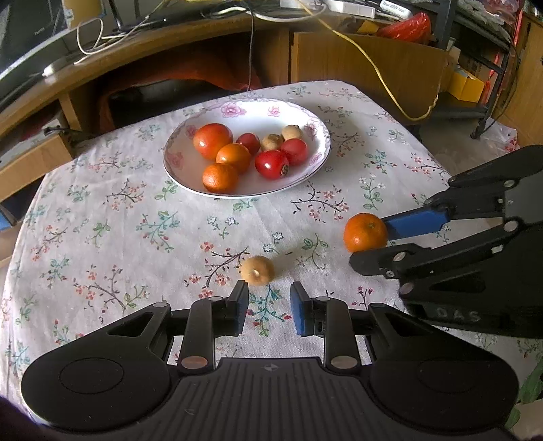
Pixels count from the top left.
Suppose the small tan fruit at column 257, row 270 was accidentally set down in the mandarin at column 364, row 232's spot. To return it, should it go right or left in this view?
=> left
If the mandarin at column 364, row 232 and the small tan fruit at column 257, row 270 were swept rightward together in the camera's view, which of the mandarin at column 364, row 232 or the small tan fruit at column 257, row 270 would be at the back, liable to be bumped from behind?
=> the small tan fruit
